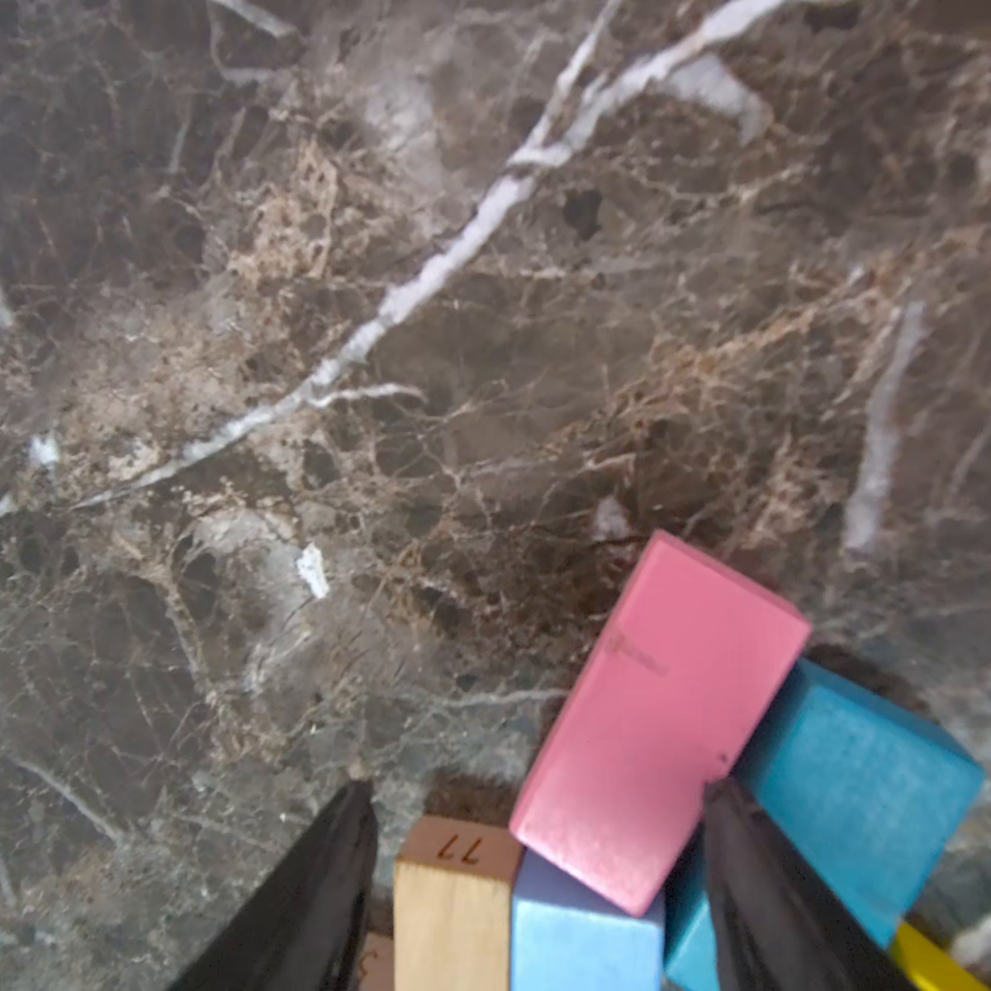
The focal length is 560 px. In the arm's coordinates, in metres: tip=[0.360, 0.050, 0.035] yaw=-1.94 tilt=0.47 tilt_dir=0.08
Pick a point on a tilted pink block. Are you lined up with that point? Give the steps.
Tilted pink block: pixel (660, 720)
Going straight down, the gripper lands at: (551, 782)
Error right in the picture ≈ 0.020 m
Error up in the picture ≈ 0.013 m
Picture right, in the arm's axes = (cos(yaw), sin(yaw)) = (cos(-1.94), sin(-1.94)) = (-0.361, -0.933)
Picture up, in the arm's axes = (-sin(yaw), cos(yaw)) = (0.933, -0.361)
Move = error right * picture right + error up * picture up = 0.020 * (-0.361, -0.933) + 0.013 * (0.933, -0.361) = (0.005, -0.023) m
Goal = tip + move = (0.360, 0.050) + (0.005, -0.023) = (0.365, 0.027) m
Length of the move = sqrt(0.005^2 + (-0.023)^2) = 0.024 m
Lined up (within 0.02 m)? 0.024 >= 0.02, so no
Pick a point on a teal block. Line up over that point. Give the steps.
Teal block: pixel (858, 782)
Going straight down, the gripper lands at: (551, 782)
Error right in the picture ≈ 0.052 m
Error up in the picture ≈ 0.007 m
Picture right, in the arm's axes = (cos(yaw), sin(yaw)) = (cos(-1.94), sin(-1.94)) = (-0.361, -0.933)
Picture up, in the arm's axes = (-sin(yaw), cos(yaw)) = (0.933, -0.361)
Move = error right * picture right + error up * picture up = 0.052 * (-0.361, -0.933) + 0.007 * (0.933, -0.361) = (-0.012, -0.051) m
Goal = tip + move = (0.360, 0.050) + (-0.012, -0.051) = (0.348, -0.001) m
Length of the move = sqrt((-0.012)^2 + (-0.051)^2) = 0.052 m
Lined up before the move (within 0.02 m)? 0.052 >= 0.02, so no
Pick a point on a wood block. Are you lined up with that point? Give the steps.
Wood block: pixel (453, 910)
Going straight down, the gripper lands at: (551, 782)
Error right in the picture ≈ -0.020 m
Error up in the picture ≈ -0.028 m
Picture right, in the arm's axes = (cos(yaw), sin(yaw)) = (cos(-1.94), sin(-1.94)) = (-0.361, -0.933)
Picture up, in the arm's axes = (-sin(yaw), cos(yaw)) = (0.933, -0.361)
Move = error right * picture right + error up * picture up = -0.020 * (-0.361, -0.933) + (-0.028) * (0.933, -0.361) = (-0.019, 0.029) m
Goal = tip + move = (0.360, 0.050) + (-0.019, 0.029) = (0.341, 0.079) m
Length of the move = sqrt((-0.019)^2 + 0.029^2) = 0.035 m
Lined up (within 0.02 m)? 0.035 >= 0.02, so no
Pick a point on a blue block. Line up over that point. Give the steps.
Blue block: pixel (581, 935)
Going straight down, the gripper lands at: (551, 782)
Error right in the picture ≈ 0.005 m
Error up in the picture ≈ -0.029 m
Picture right, in the arm's axes = (cos(yaw), sin(yaw)) = (cos(-1.94), sin(-1.94)) = (-0.361, -0.933)
Picture up, in the arm's axes = (-sin(yaw), cos(yaw)) = (0.933, -0.361)
Move = error right * picture right + error up * picture up = 0.005 * (-0.361, -0.933) + (-0.029) * (0.933, -0.361) = (-0.029, 0.006) m
Goal = tip + move = (0.360, 0.050) + (-0.029, 0.006) = (0.331, 0.056) m
Length of the move = sqrt((-0.029)^2 + 0.006^2) = 0.030 m
Lined up before the move (within 0.02 m)? 0.030 >= 0.02, so no
